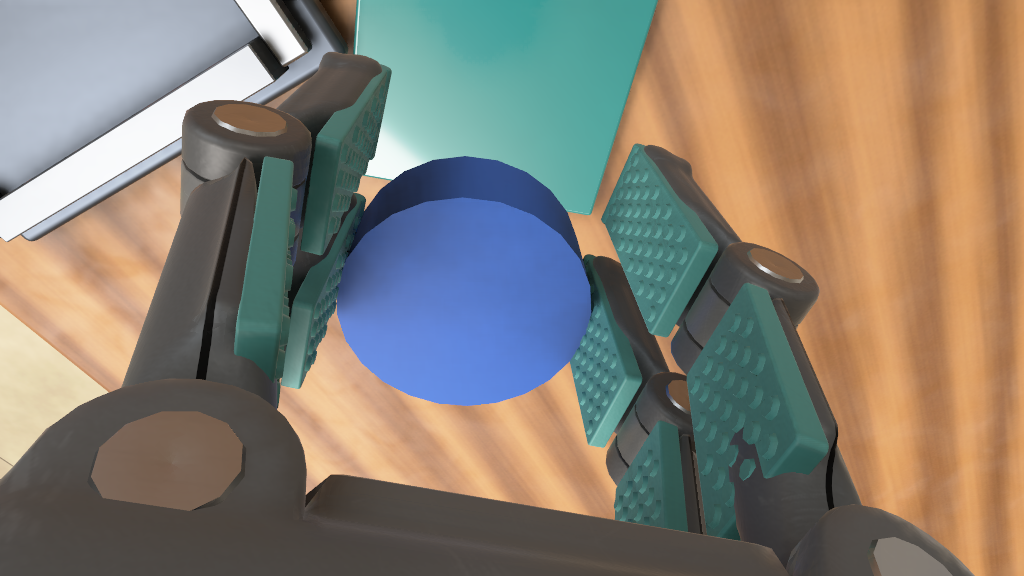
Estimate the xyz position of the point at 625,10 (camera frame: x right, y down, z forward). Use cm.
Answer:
(5.0, -12.3, 26.6)

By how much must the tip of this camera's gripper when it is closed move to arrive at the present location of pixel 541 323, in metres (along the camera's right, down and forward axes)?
(0.012, 0.018, 0.005)

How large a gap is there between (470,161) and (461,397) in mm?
56

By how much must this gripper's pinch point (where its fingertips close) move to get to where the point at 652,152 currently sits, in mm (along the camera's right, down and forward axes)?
(36, -19, 0)

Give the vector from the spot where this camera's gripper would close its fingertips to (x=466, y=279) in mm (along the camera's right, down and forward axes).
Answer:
(-4, 8, -3)

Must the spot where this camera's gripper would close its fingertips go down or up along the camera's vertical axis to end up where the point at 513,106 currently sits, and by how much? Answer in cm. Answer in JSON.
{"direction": "up", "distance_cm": 7.7}

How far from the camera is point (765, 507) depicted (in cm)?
6.2

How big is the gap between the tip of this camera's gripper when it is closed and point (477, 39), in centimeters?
17.5

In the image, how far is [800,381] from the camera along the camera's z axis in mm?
71

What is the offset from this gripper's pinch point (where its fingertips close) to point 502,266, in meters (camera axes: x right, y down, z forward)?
(0.004, 0.006, -0.004)

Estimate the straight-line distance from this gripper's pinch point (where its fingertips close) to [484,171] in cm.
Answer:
1.5

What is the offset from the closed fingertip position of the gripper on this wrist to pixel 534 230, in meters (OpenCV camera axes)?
(0.010, -0.002, -0.007)

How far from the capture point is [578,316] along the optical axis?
0.440ft

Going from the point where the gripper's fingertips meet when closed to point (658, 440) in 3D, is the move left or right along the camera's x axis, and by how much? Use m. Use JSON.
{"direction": "right", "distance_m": 0.030}

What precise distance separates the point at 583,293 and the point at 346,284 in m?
0.051

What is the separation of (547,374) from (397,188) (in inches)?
2.18

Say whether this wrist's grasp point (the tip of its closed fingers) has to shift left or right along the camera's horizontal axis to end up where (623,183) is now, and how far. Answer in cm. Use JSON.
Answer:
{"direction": "right", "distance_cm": 3.1}

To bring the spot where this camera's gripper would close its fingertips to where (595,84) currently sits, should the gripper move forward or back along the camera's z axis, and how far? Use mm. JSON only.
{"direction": "forward", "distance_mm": 155}

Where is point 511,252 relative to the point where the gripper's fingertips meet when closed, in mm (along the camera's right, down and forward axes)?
(5, 3, -5)

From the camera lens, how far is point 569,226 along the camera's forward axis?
137 millimetres
